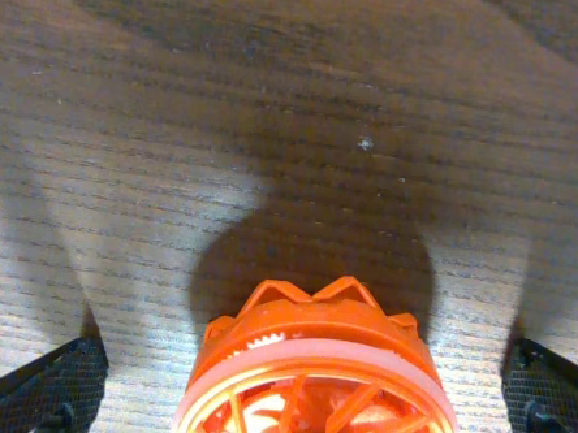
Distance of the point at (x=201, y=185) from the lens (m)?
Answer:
0.080
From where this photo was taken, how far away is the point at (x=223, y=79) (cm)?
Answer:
7.1
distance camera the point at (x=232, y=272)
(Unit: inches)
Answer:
3.5
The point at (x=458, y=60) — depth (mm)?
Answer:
69
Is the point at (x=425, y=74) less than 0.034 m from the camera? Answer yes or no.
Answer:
No
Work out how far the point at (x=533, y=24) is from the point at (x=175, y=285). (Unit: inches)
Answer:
3.2
